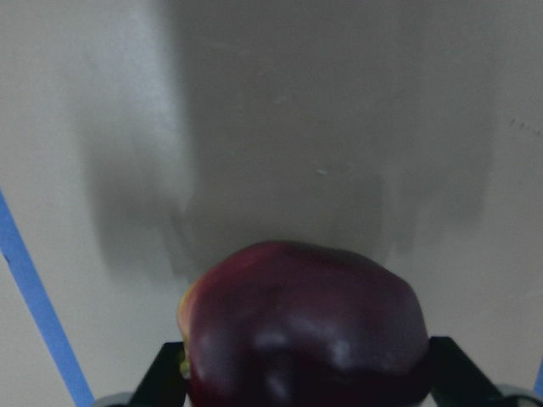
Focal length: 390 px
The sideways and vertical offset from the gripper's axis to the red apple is 0.7 cm left and 2.3 cm up.
